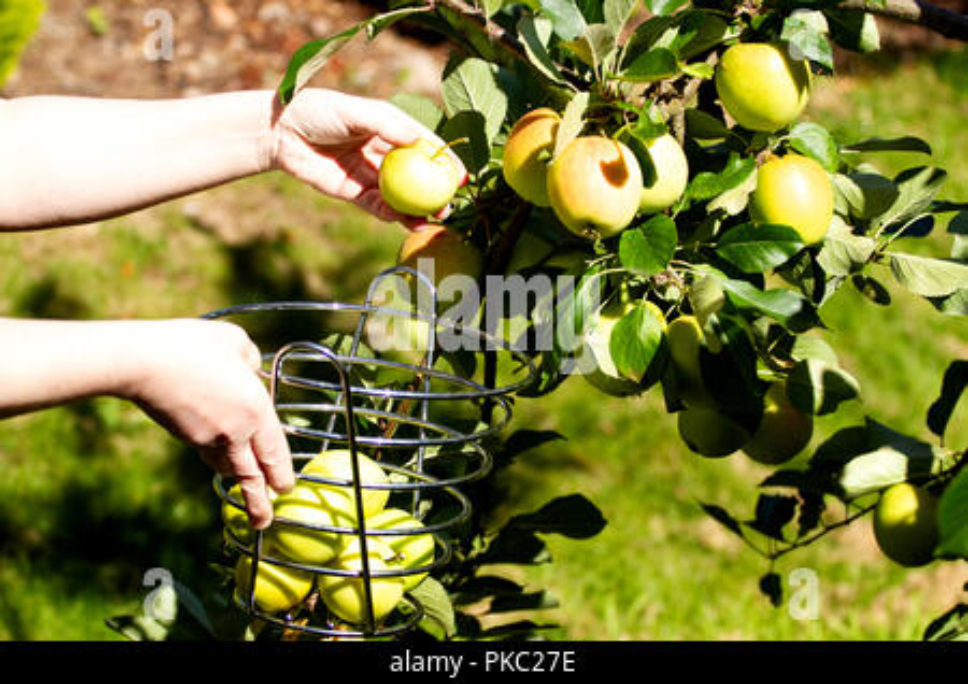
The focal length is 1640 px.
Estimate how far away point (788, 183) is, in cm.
122.0
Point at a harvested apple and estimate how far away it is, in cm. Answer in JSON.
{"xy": [420, 179], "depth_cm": 132.3}
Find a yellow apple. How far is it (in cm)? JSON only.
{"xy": [594, 186], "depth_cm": 117.2}
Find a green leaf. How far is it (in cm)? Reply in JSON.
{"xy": [330, 48], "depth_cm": 125.9}
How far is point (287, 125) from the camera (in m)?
1.48
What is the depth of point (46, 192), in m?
1.44
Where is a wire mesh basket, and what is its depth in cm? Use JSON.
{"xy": [364, 435], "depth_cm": 142.5}
